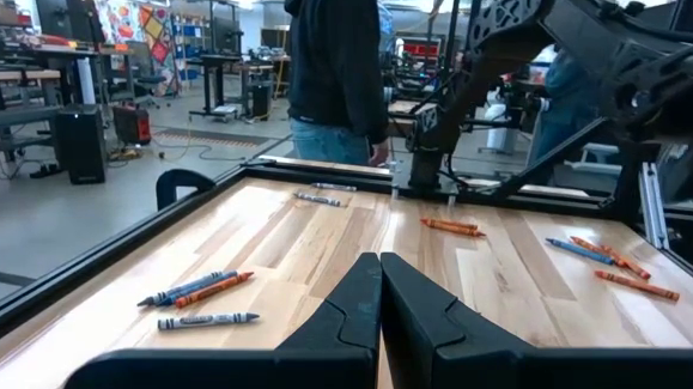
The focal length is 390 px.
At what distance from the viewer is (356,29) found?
100.6 cm

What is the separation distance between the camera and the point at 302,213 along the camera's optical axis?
0.647 m

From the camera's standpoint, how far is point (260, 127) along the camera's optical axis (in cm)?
543.7

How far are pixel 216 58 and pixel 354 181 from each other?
15.297ft

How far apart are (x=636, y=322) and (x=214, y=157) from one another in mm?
4334

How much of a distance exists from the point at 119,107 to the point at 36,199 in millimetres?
1769

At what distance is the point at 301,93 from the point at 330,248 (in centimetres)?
72.8

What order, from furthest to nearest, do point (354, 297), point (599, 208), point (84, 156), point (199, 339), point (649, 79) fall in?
point (84, 156) → point (599, 208) → point (199, 339) → point (649, 79) → point (354, 297)

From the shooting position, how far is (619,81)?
0.891ft

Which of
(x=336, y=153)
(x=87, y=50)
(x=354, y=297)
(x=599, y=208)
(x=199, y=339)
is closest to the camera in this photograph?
(x=354, y=297)

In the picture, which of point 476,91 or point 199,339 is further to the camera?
point 476,91

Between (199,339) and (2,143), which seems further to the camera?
(2,143)

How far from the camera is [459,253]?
54.4 centimetres

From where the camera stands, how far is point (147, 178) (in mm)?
3552

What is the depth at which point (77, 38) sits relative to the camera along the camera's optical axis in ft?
13.568

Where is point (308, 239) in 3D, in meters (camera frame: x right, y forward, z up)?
(-0.055, 0.554, -0.065)

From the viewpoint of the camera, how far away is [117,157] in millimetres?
4069

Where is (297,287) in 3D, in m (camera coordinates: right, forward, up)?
(-0.055, 0.435, -0.106)

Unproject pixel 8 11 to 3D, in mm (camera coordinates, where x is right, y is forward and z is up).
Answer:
(-3113, 3594, 1688)

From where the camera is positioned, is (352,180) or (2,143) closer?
(352,180)

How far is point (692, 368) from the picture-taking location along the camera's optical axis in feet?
0.113

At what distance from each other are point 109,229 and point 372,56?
228.2 centimetres

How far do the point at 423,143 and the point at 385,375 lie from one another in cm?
48.3
